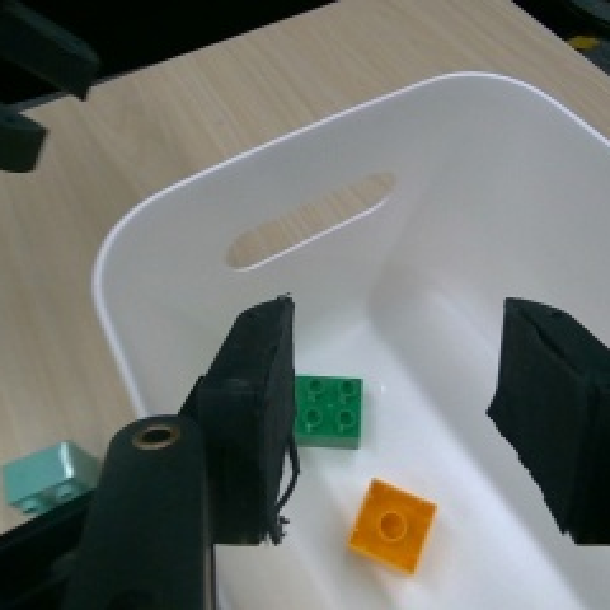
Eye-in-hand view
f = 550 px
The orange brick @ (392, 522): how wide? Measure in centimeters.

3.1

